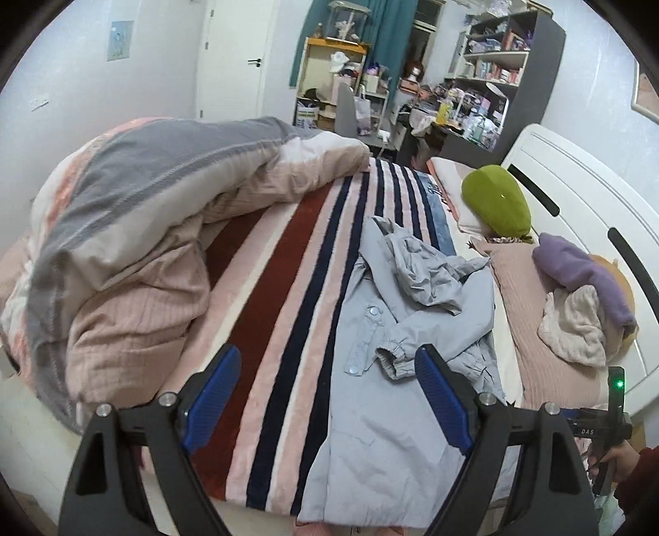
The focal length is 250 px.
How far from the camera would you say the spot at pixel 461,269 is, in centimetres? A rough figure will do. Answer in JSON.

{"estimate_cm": 64}

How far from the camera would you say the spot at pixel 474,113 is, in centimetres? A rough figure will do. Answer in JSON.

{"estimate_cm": 151}

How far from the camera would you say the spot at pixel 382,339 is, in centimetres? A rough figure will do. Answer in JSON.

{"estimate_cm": 48}

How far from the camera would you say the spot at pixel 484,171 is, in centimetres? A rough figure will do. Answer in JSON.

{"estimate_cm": 84}

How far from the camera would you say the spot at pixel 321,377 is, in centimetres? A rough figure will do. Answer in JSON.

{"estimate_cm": 42}

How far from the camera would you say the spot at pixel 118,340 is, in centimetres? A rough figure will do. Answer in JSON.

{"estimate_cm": 24}

